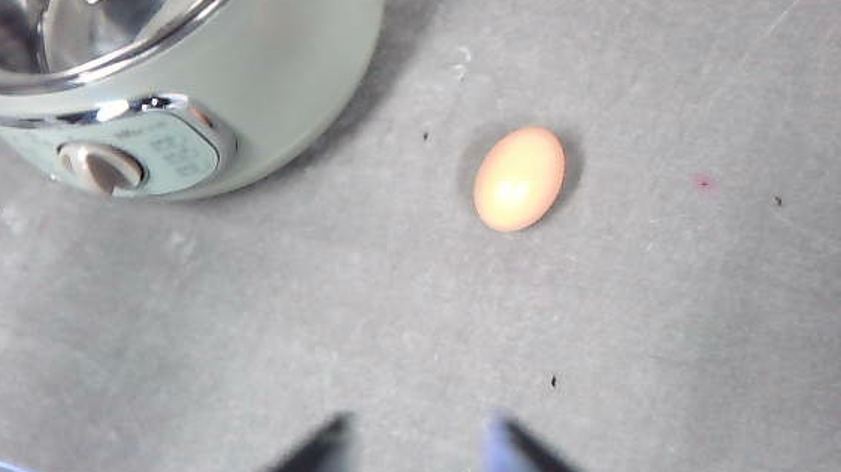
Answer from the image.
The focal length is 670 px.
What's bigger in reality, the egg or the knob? egg
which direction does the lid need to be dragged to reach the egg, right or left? right
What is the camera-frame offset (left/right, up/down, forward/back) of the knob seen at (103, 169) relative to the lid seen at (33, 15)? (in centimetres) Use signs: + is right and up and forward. (+8.4, -11.2, -8.4)
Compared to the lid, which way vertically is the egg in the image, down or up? down
